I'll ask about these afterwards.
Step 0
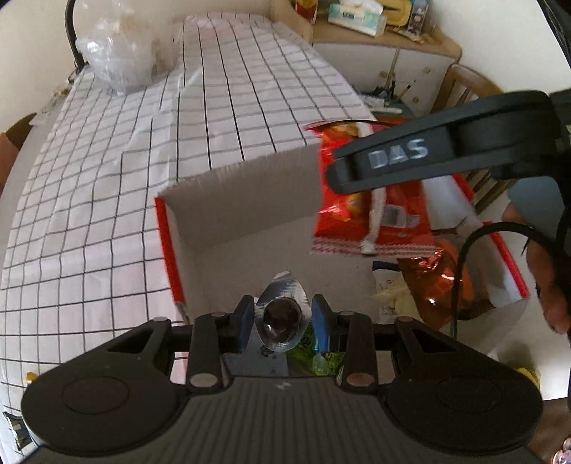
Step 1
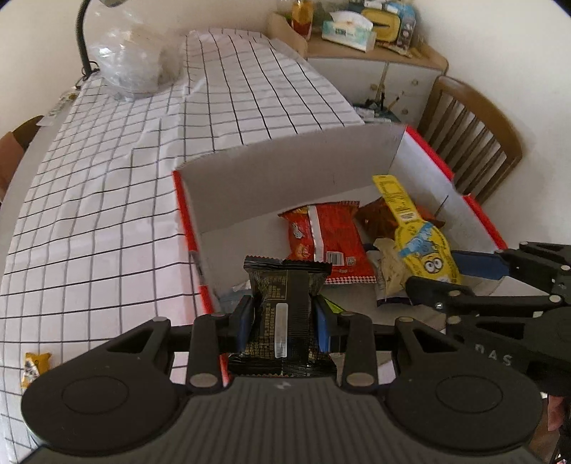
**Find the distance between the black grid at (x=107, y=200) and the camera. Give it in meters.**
around 0.339 metres

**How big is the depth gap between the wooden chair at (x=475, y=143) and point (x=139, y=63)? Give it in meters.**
around 0.286 metres

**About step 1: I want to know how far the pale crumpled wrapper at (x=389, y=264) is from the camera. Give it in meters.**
around 0.260 metres

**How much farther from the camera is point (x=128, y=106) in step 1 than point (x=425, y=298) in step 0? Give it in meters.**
0.296 metres

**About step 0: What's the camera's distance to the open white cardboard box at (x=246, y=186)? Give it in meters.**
around 0.234 metres

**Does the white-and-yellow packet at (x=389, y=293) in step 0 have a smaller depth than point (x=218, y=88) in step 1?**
yes

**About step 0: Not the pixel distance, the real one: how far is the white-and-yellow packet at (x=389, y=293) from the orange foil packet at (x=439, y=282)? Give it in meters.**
around 0.064 metres

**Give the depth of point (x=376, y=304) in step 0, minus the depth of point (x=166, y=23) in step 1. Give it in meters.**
-0.362 metres

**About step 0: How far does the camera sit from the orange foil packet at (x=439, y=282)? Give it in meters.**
around 0.183 metres

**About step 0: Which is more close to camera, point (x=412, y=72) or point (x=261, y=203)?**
point (x=261, y=203)

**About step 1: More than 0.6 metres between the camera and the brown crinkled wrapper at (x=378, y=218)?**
no

